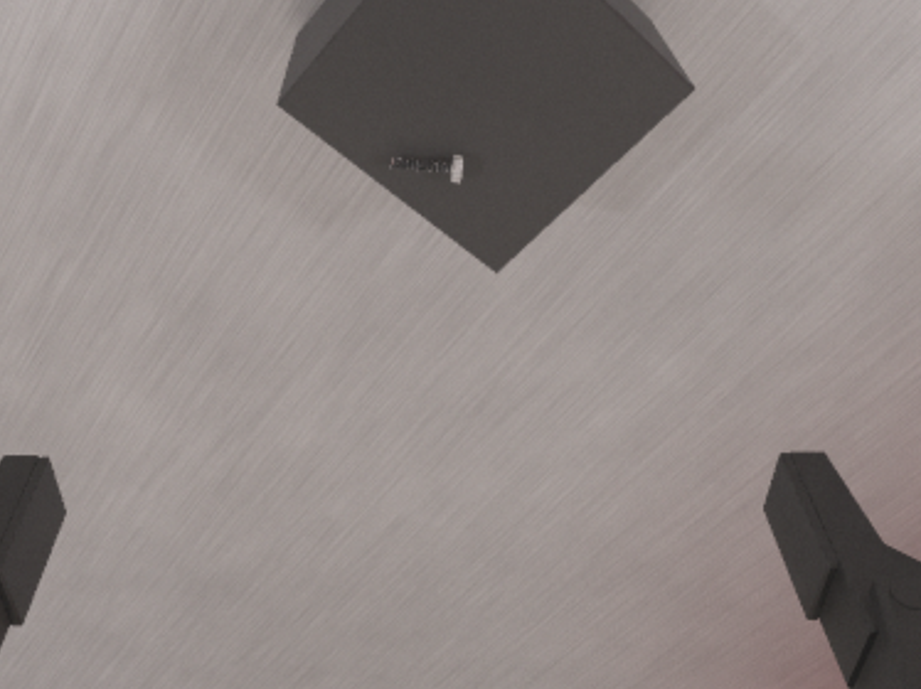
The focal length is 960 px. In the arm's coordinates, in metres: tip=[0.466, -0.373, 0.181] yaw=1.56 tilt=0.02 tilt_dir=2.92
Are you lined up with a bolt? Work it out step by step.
Bolt: pixel (432, 166)
Where the gripper would land: (413, 144)
Gap right in the picture ≈ 0.005 m
Gap up in the picture ≈ -0.004 m
Picture right, in the arm's axes = (cos(yaw), sin(yaw)) = (cos(1.56), sin(1.56)) = (0.011, 1.000)
Picture up, in the arm's axes = (-sin(yaw), cos(yaw)) = (-1.000, 0.011)
Move = gap right × picture right + gap up × picture up = 0.005 × (0.011, 1.000) + (-0.004) × (-1.000, 0.011) = (0.004, 0.005) m
Target = tip + move = (0.466, -0.373) + (0.004, 0.005) = (0.470, -0.368) m
Length of the move = √(0.004² + 0.005²) = 0.006 m
Lined up (within 0.02 m)? 0.006 < 0.02, so yes
